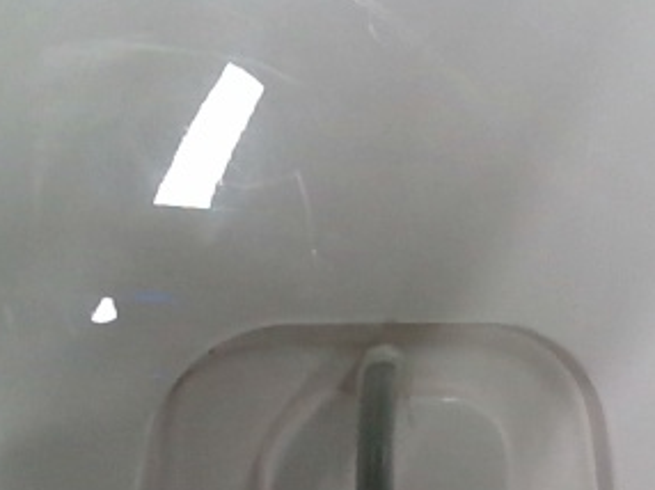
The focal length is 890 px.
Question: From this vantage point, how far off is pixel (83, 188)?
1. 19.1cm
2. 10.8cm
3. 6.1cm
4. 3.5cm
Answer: 1

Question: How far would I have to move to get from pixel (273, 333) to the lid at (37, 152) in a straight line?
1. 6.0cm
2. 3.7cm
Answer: 1

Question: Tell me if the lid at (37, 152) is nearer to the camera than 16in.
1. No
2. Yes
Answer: 2

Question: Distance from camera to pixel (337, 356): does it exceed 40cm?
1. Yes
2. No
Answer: 2

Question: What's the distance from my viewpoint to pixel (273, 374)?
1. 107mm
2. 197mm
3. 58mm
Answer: 2

